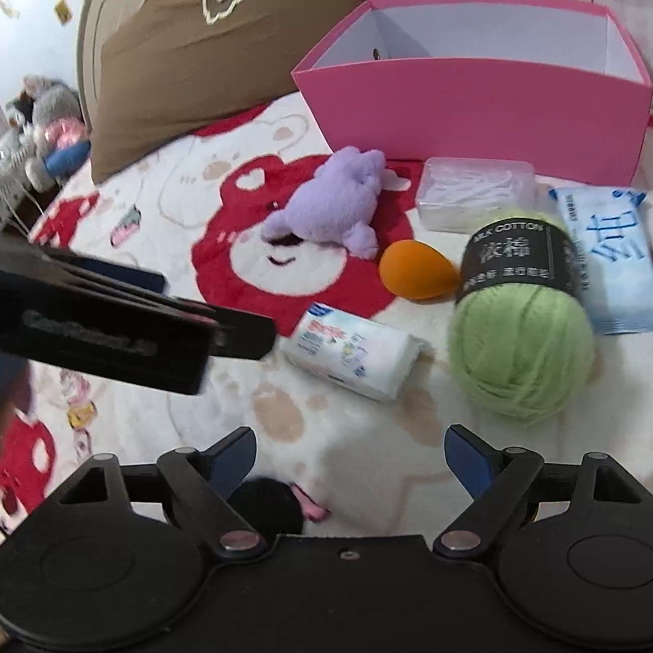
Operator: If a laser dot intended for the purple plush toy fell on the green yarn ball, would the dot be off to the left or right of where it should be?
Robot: right
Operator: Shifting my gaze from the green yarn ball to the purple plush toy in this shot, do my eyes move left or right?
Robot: left
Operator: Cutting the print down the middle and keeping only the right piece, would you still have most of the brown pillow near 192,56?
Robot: no
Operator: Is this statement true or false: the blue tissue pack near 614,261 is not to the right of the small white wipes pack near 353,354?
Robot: false
